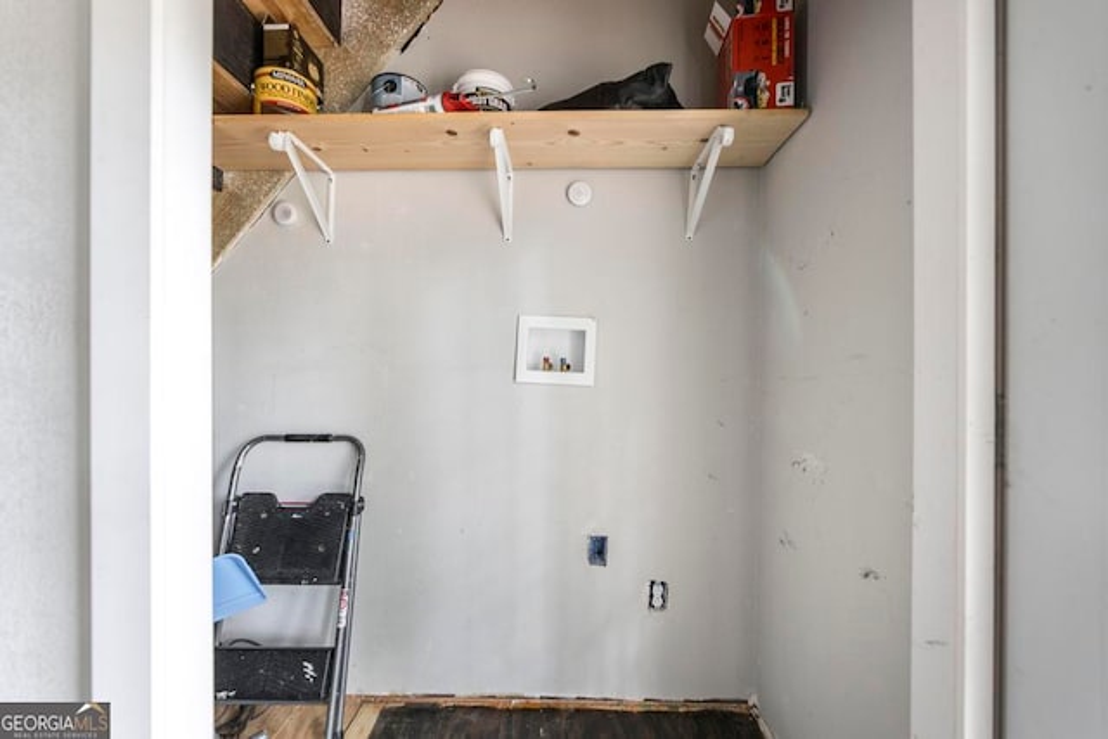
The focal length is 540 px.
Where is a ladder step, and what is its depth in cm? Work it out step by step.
Location: (291, 539)
Edges: (232, 535), (343, 542)
Span in pixels = √((343 - 232)² + (542 - 535)²) = 111 px
Real span ≈ 31.3 cm
Distance = focal length × real span / span in pixels = 540 × 31.3 / 111 = 152.3 cm
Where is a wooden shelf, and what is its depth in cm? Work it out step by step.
Location: (520, 135)
Edges: (213, 141), (790, 135)
Span in pixels = √((790 - 213)² + (141 - 135)²) = 577 px
Real span ≈ 150.6 cm
Distance = focal length × real span / span in pixels = 540 × 150.6 / 577 = 140.9 cm
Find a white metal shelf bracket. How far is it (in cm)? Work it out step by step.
Location: (302, 175)
Edges: (284, 132), (333, 237)
Span in pixels = √((333 - 284)² + (237 - 132)²) = 116 px
Real span ≈ 30.1 cm
Distance = focal length × real span / span in pixels = 540 × 30.1 / 116 = 140.1 cm
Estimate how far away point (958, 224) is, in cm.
81.8
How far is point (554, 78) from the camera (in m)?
1.565
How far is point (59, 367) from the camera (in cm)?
74.4
